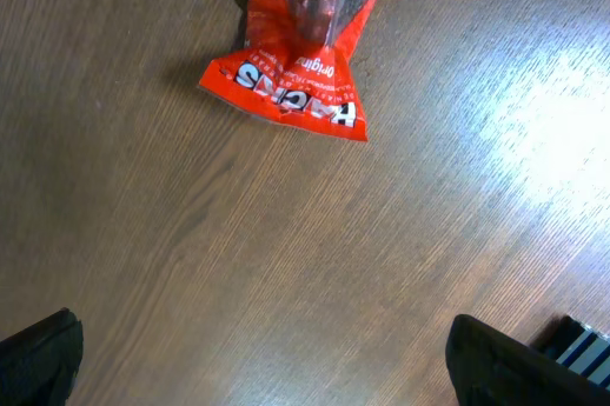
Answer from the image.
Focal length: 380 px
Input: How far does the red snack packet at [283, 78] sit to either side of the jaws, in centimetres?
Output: Right 1.2 cm.
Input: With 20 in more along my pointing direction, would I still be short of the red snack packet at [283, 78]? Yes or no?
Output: No.
